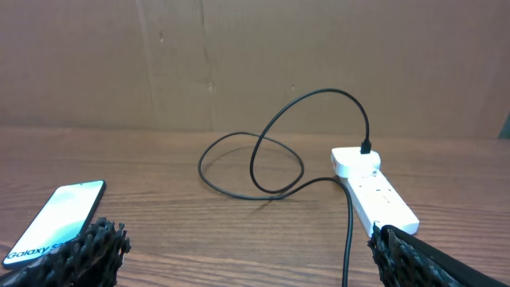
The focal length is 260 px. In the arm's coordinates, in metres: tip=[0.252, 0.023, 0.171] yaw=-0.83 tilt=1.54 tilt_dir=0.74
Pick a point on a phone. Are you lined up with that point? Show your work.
Phone: at (64, 216)
Going straight down, the gripper lands: below the picture
Gap right in the picture ≈ -0.270 m
Gap up in the picture ≈ 0.207 m
Picture right, in the arm's axes = (cos(yaw), sin(yaw)) = (cos(-0.83), sin(-0.83)) = (0.675, -0.738)
Picture up, in the arm's axes = (-sin(yaw), cos(yaw)) = (0.738, 0.675)
Move = gap right × picture right + gap up × picture up = -0.270 × (0.675, -0.738) + 0.207 × (0.738, 0.675) = (-0.029, 0.339) m
Target = tip + move = (0.252, 0.023) + (-0.029, 0.339) = (0.223, 0.362) m
Length of the move = √((-0.029)² + 0.339²) = 0.340 m
Lined up (within 0.02 m)? 0.340 ≥ 0.02, so no
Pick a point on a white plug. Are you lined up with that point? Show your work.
White plug: at (381, 207)
Going straight down, the gripper lands: below the picture
Gap right in the picture ≈ 0.168 m
Gap up in the picture ≈ 0.201 m
Picture right, in the arm's axes = (cos(yaw), sin(yaw)) = (cos(-0.83), sin(-0.83)) = (0.675, -0.738)
Picture up, in the arm's axes = (-sin(yaw), cos(yaw)) = (0.738, 0.675)
Move = gap right × picture right + gap up × picture up = 0.168 × (0.675, -0.738) + 0.201 × (0.738, 0.675) = (0.262, 0.012) m
Target = tip + move = (0.252, 0.023) + (0.262, 0.012) = (0.514, 0.035) m
Length of the move = √(0.262² + 0.012²) = 0.262 m
Lined up (within 0.02 m)? 0.262 ≥ 0.02, so no
